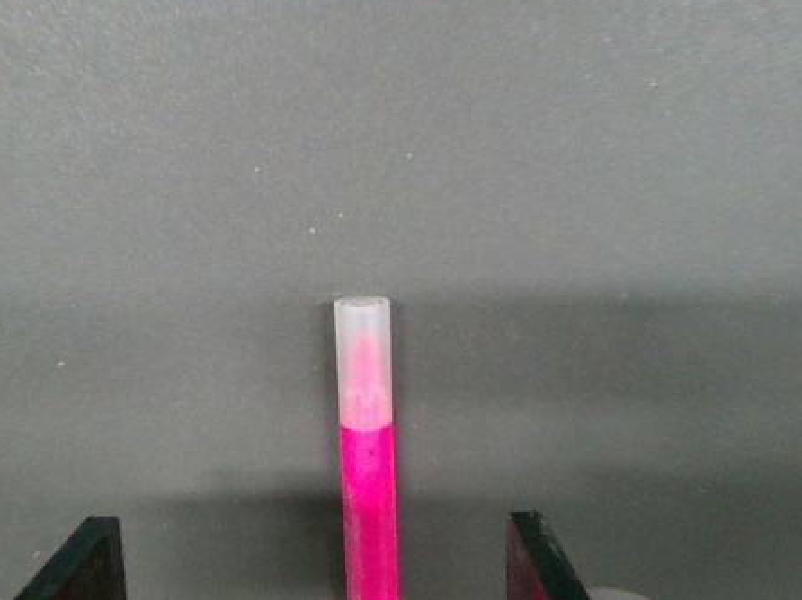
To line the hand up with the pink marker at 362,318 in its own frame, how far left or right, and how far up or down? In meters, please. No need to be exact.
Shift 0.01 m to the right and 0.05 m up.

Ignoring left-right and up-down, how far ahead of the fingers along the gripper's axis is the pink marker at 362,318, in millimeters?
35 mm in the pointing direction.

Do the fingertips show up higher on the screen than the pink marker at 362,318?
No.

